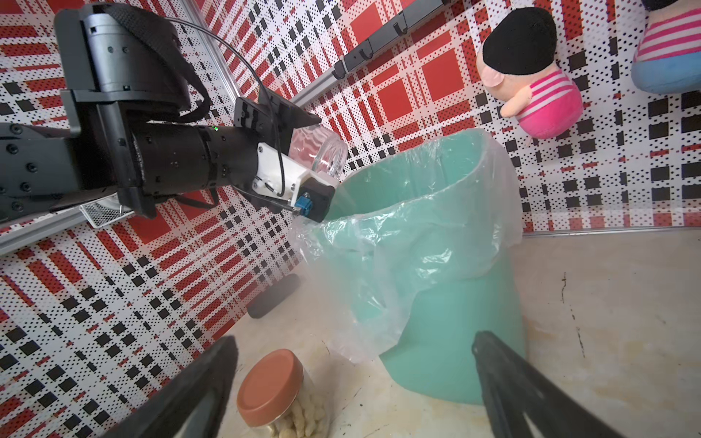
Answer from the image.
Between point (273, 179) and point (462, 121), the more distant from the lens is point (462, 121).
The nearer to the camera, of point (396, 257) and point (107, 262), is point (396, 257).
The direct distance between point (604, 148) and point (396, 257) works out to 462 millimetres.
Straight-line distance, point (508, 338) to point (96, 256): 828 millimetres.
